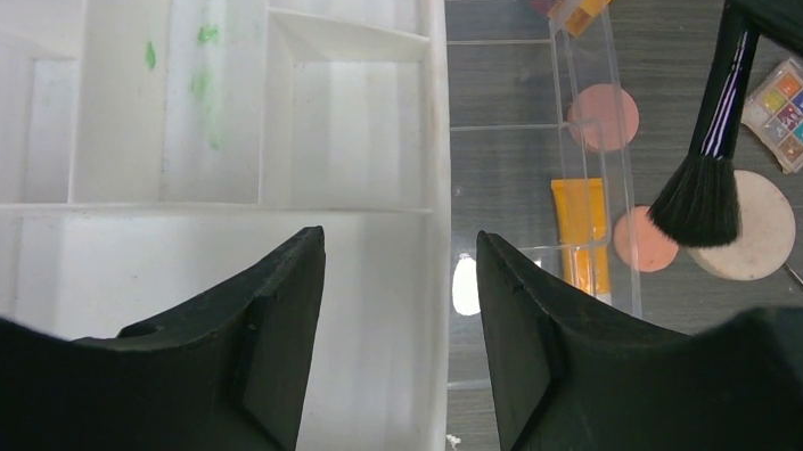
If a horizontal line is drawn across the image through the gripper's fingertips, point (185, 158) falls above it.
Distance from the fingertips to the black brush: 136 millimeters.
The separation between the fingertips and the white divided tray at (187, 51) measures 120 millimeters.
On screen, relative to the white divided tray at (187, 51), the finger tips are lower.
